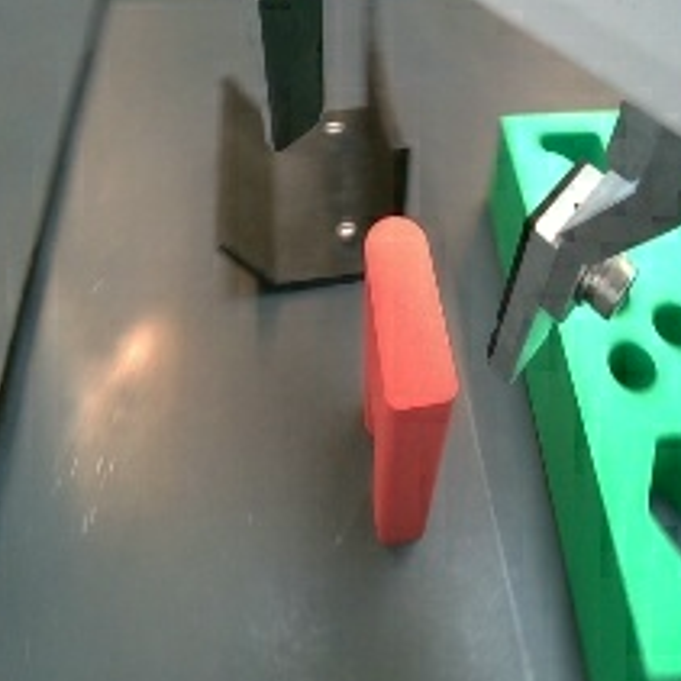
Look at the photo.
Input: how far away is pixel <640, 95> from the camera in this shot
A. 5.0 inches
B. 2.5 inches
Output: B. 2.5 inches
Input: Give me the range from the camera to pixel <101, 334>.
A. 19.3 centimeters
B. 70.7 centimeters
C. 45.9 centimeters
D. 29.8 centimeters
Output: D. 29.8 centimeters
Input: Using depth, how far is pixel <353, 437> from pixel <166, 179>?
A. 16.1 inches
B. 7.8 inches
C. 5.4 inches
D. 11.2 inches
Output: B. 7.8 inches
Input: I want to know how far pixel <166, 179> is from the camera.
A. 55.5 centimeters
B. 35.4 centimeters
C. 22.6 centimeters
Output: B. 35.4 centimeters
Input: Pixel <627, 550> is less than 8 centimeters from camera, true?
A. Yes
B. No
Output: B. No
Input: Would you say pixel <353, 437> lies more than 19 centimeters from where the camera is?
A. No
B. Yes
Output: B. Yes
